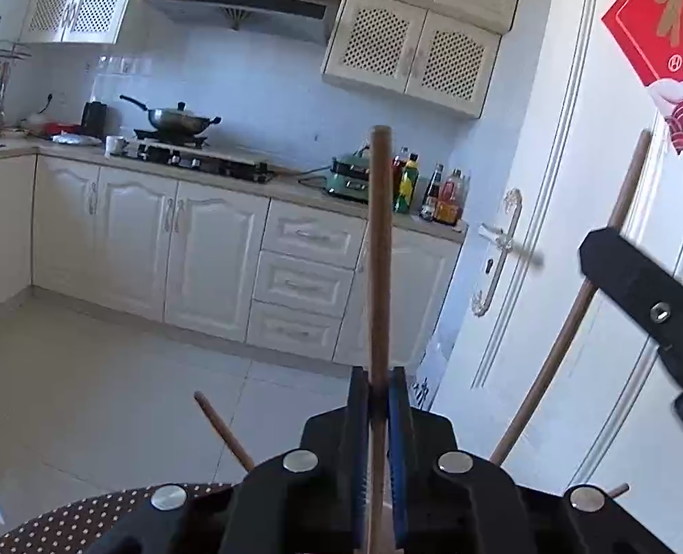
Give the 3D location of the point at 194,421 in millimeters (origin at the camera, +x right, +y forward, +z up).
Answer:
(-513, 1346, -491)

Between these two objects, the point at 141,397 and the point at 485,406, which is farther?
the point at 141,397

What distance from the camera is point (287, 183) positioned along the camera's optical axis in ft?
5.995

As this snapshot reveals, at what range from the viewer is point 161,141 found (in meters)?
1.748

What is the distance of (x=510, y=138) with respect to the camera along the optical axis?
1.435 m

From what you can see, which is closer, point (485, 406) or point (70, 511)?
point (70, 511)

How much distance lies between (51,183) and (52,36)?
86.1 cm

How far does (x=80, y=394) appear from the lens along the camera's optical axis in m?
1.260

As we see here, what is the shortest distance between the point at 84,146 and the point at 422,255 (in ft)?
5.319

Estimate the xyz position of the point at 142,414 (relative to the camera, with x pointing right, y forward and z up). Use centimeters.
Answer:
(-68.9, 129.4, -46.6)

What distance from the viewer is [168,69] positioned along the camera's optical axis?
1.881 m

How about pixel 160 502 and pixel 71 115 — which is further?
pixel 71 115

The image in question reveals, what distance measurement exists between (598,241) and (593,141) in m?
0.531

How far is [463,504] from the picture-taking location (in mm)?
69

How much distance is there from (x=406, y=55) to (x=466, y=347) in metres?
1.415

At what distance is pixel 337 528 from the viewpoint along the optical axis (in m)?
0.068

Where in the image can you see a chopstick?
(379, 263)

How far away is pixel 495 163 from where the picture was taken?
1.520 metres
